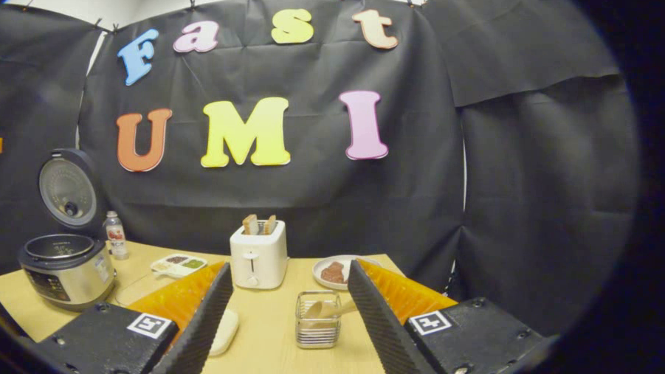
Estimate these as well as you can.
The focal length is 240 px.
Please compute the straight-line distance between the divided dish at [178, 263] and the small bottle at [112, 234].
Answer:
26.2 centimeters
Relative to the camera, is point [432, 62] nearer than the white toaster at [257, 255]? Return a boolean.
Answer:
false
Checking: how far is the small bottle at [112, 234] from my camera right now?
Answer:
51.4 centimeters
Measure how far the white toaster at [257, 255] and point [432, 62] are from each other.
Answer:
117.0 centimeters
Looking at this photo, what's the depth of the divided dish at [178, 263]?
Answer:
60.2 centimeters
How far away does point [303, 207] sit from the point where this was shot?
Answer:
88.0 centimeters
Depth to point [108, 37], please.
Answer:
63.3 centimeters
